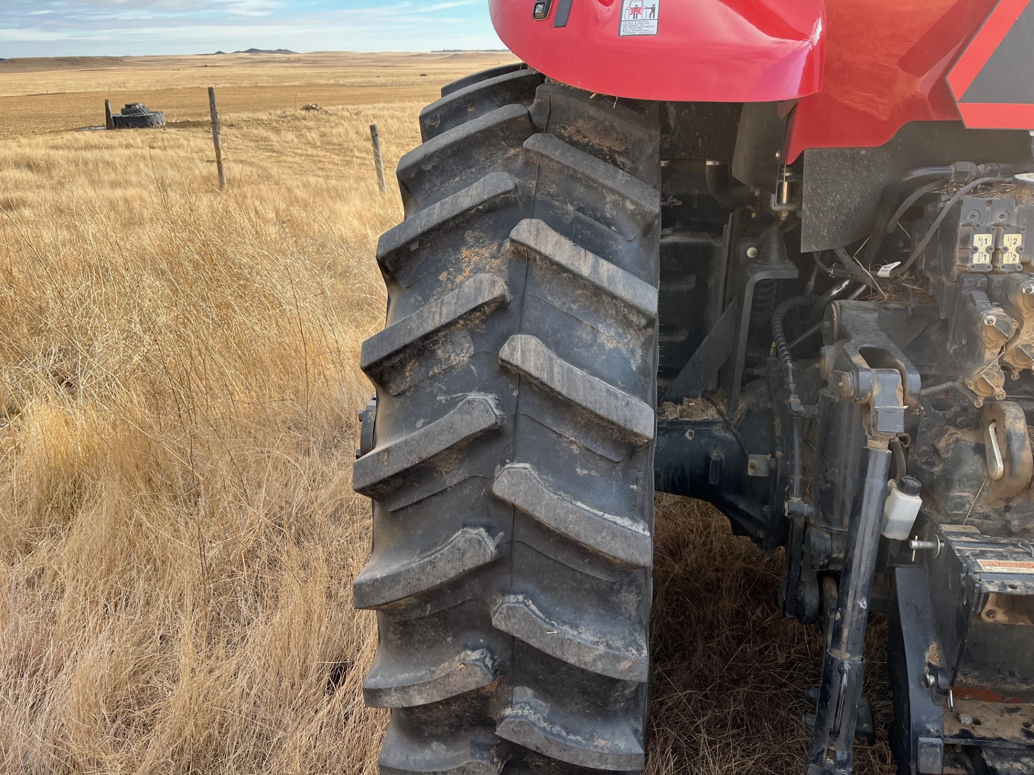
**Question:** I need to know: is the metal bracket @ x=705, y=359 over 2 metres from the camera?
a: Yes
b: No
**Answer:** a: Yes

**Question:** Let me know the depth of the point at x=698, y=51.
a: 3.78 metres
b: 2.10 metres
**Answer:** b: 2.10 metres

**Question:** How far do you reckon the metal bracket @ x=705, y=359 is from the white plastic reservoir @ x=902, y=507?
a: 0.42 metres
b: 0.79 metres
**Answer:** b: 0.79 metres

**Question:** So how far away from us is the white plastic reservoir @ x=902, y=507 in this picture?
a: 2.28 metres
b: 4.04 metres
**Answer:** a: 2.28 metres

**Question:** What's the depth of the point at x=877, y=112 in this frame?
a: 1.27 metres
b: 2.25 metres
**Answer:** b: 2.25 metres

